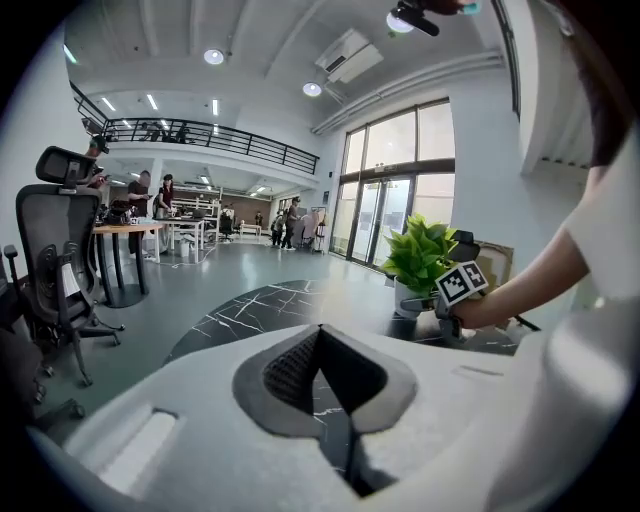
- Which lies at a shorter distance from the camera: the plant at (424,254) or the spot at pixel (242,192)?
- I'd say the plant at (424,254).
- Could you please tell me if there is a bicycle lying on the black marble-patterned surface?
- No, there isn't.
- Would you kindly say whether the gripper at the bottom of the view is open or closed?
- It looks open.
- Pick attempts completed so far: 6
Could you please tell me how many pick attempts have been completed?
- 6 pick attempts.
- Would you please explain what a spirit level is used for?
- A spirit level is used to check whether a surface is perfectly horizontal or vertical.
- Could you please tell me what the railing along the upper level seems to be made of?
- The railing seems to be made of black metal.
